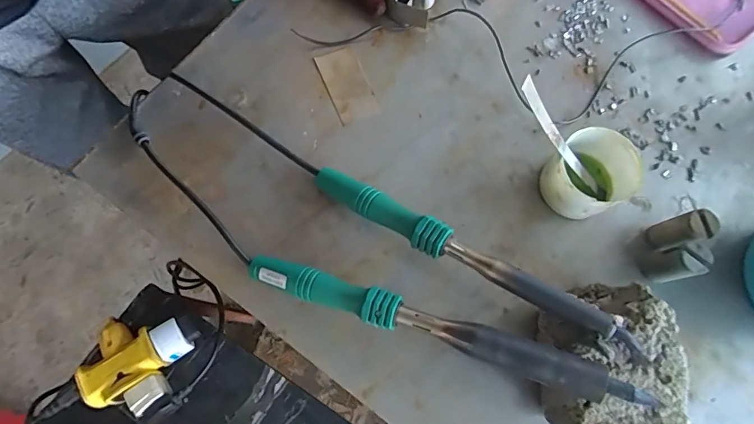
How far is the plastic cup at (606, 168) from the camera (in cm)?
37.2
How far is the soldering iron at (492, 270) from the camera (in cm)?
33.4
